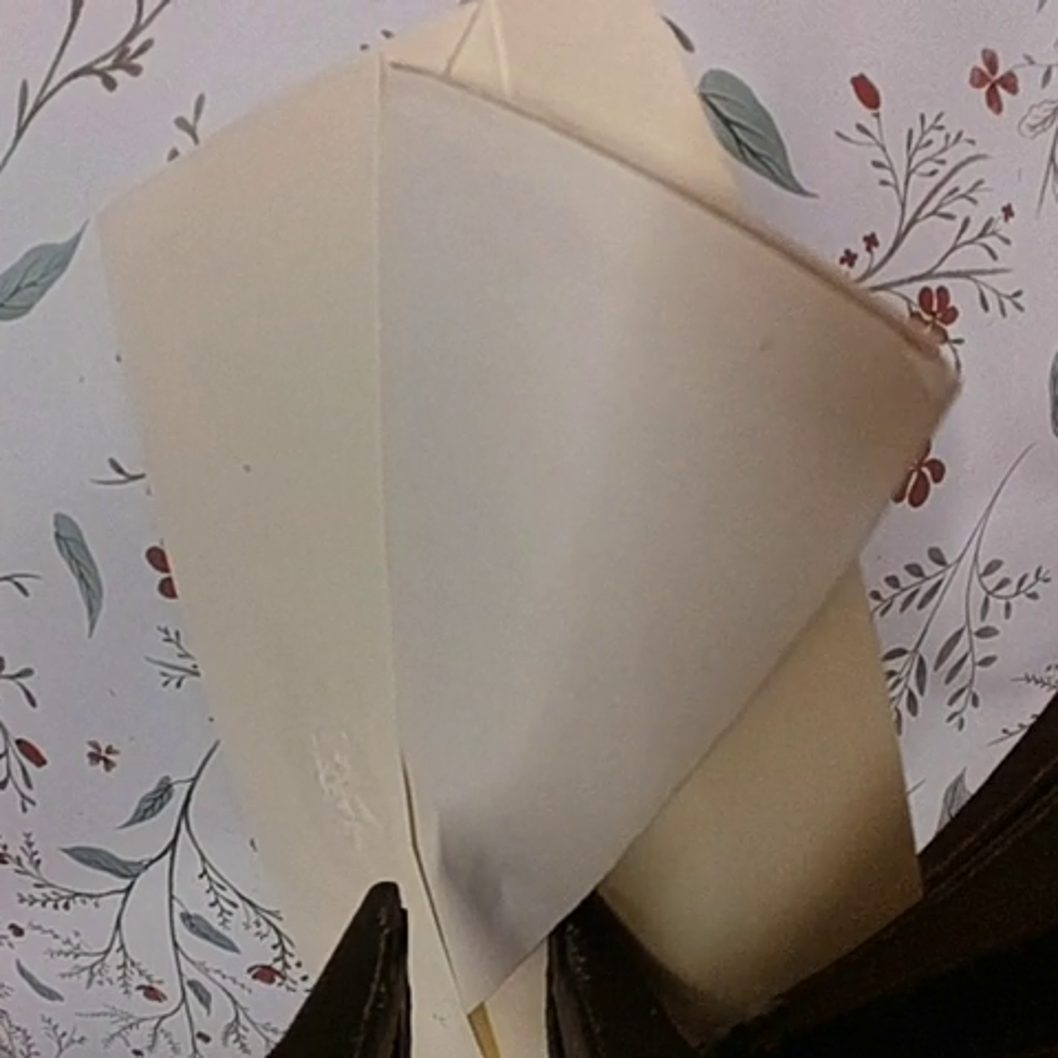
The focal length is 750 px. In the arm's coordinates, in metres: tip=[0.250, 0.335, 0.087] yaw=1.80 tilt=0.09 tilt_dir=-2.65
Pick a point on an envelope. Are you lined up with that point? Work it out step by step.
Envelope: at (523, 450)
Going straight down, the gripper lands at: (476, 870)
Error right in the picture ≈ 0.007 m
Error up in the picture ≈ 0.057 m
Picture right, in the arm's axes = (cos(yaw), sin(yaw)) = (cos(1.80), sin(1.80)) = (-0.227, 0.974)
Picture up, in the arm's axes = (-sin(yaw), cos(yaw)) = (-0.974, -0.227)
Move = error right × picture right + error up × picture up = 0.007 × (-0.227, 0.974) + 0.057 × (-0.974, -0.227) = (-0.057, -0.006) m
Target = tip + move = (0.250, 0.335) + (-0.057, -0.006) = (0.193, 0.329) m
Distance to move = √((-0.057)² + (-0.006)²) = 0.057 m
Lined up (within 0.02 m)? 0.057 ≥ 0.02, so no
